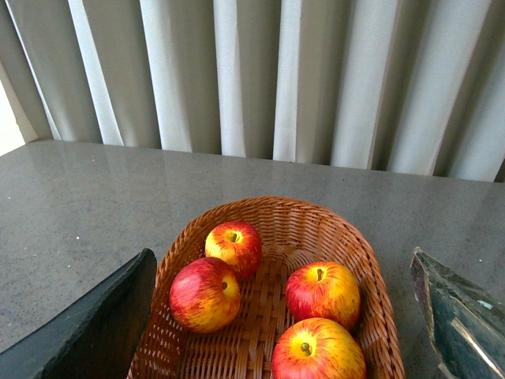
Q1. How far is the apple located at (203, 290) from where the fingertips are? Give it in inches. Tell me briefly.
A1. The apple located at (203, 290) sits 8.3in from the gripper's fingertips.

Q2. How far do I need to slide sideways to line up with the basket located at (301, 232)? Give it in inches. Answer in a sentence.
A2. For the fingers to line up with the basket located at (301, 232), the hand should shift 2.4in to the right.

Q3. How far forward of the tool tip is the basket located at (301, 232), along the tool axis? Give it in inches. Answer in a sentence.
A3. Along where the gripper points, the separation between its tips and the basket located at (301, 232) is 11.0in.

